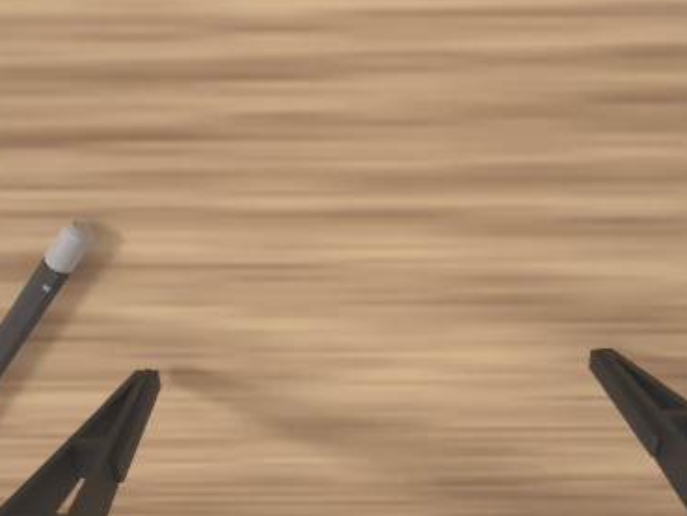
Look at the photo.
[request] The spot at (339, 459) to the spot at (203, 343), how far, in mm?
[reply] Somewhere around 51 mm.
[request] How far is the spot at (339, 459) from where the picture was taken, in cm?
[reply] Roughly 18.3 cm.
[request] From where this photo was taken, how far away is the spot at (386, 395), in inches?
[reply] The camera is 6.9 in from the spot at (386, 395).
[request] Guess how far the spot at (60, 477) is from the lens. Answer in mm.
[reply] 132 mm.
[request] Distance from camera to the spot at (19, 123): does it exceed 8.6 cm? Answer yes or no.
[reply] yes
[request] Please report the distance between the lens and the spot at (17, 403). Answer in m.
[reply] 0.175 m from the camera.
